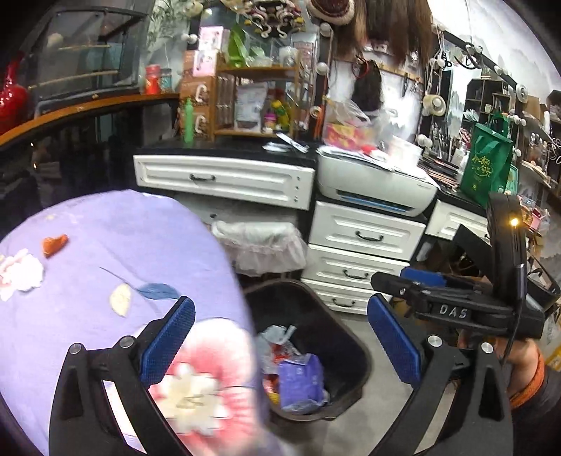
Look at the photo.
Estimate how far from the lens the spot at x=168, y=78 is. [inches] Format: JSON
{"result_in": 30.4}

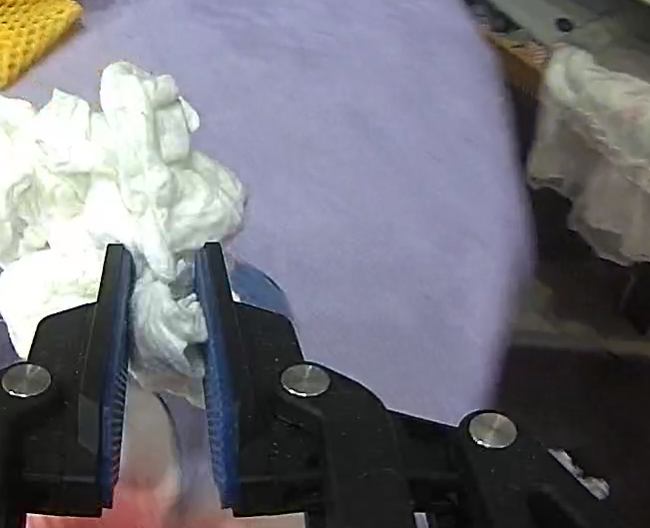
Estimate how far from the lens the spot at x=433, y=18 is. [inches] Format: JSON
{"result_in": 12.4}

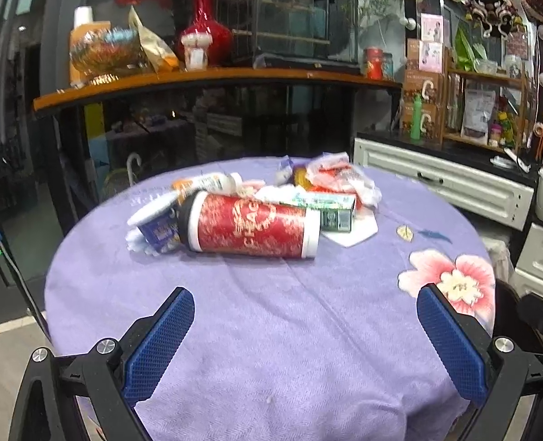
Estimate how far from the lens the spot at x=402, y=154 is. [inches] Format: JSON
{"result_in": 37.7}

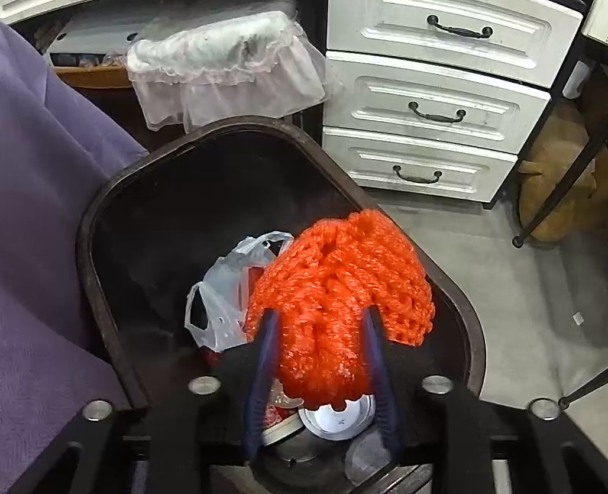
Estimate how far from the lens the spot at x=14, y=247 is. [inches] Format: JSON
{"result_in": 4.6}

